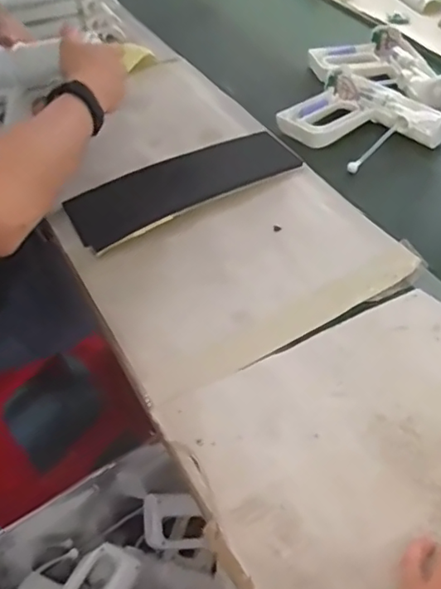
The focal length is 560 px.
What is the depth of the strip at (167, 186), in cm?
75.0
